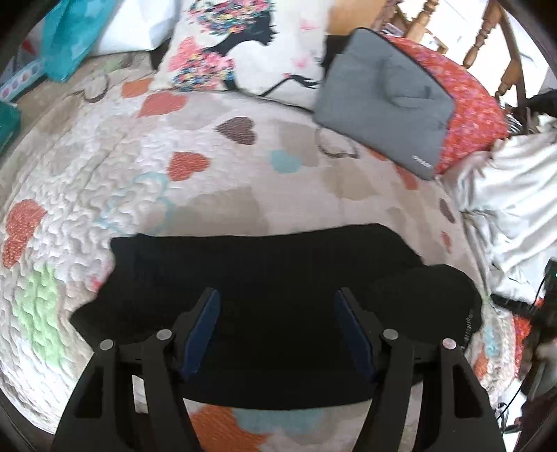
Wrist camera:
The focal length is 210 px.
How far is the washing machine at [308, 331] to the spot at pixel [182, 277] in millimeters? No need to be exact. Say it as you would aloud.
Not in the image.
